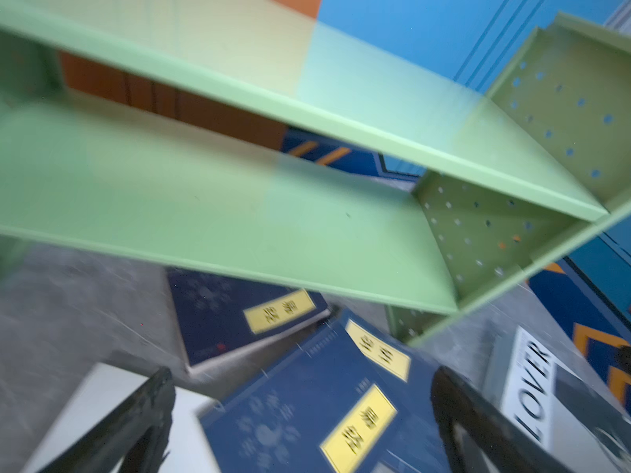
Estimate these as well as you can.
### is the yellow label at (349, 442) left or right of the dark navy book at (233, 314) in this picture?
right

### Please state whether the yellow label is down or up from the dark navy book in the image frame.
down

